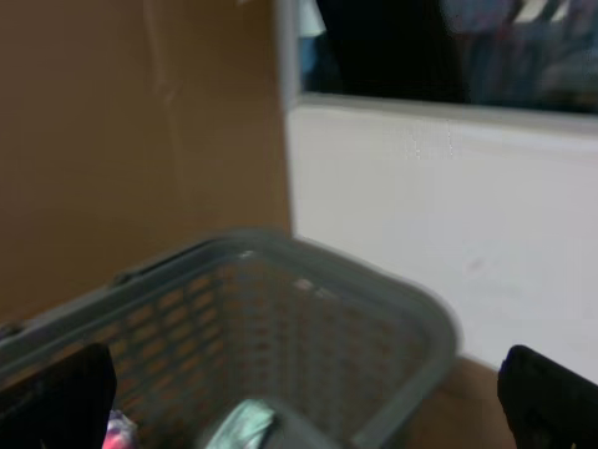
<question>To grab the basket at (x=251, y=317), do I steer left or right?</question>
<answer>Left.</answer>
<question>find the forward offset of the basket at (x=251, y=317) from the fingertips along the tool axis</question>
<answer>About 33.0 cm.</answer>
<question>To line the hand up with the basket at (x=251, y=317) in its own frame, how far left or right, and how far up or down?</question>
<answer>Left: 6.8 cm / down: 25.1 cm.</answer>
